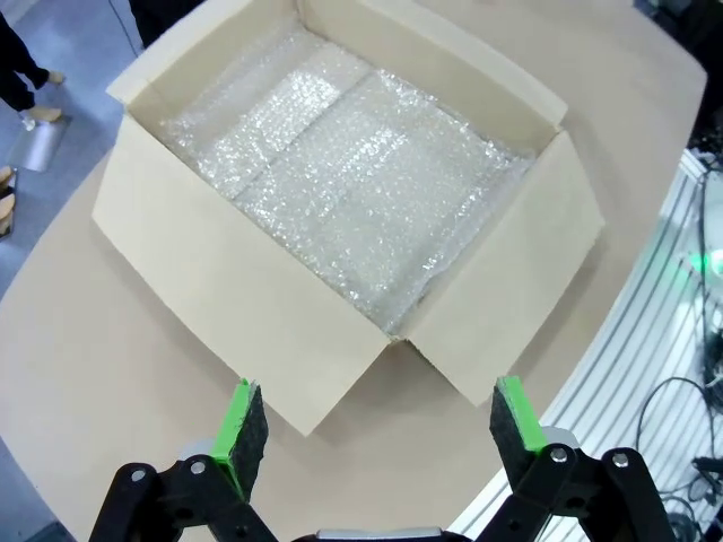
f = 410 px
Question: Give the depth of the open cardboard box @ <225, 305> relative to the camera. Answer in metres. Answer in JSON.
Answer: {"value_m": 0.342}

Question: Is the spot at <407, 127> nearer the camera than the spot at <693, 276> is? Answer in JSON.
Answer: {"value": true}

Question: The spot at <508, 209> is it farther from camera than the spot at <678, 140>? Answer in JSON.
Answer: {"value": false}

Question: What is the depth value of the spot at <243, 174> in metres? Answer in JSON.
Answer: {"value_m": 0.419}

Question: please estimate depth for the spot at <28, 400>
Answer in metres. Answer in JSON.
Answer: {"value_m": 0.378}

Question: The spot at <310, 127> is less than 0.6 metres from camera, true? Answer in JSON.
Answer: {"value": true}

